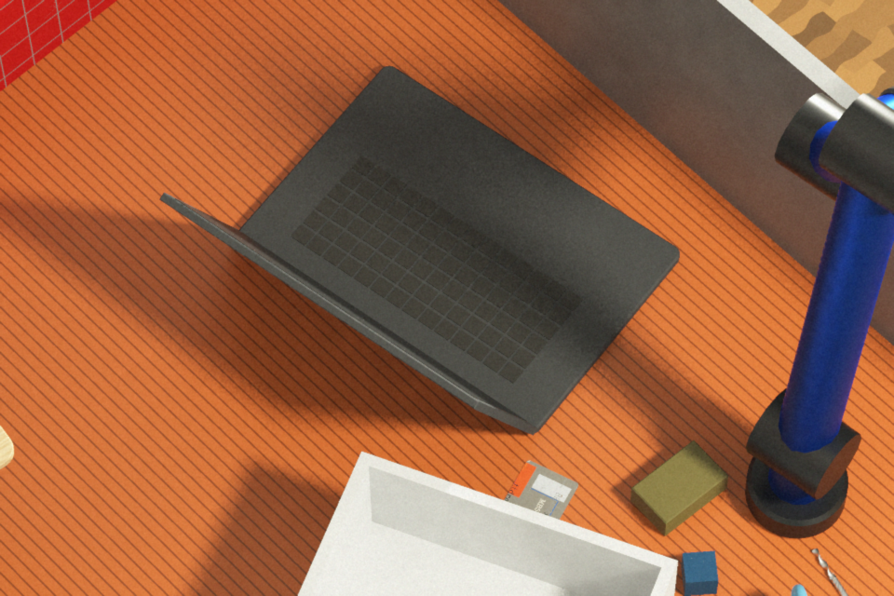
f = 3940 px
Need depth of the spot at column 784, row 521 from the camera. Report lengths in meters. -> 3.59m
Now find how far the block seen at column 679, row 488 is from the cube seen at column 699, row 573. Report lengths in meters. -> 0.09m
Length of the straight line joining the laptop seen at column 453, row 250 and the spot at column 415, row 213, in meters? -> 0.05m
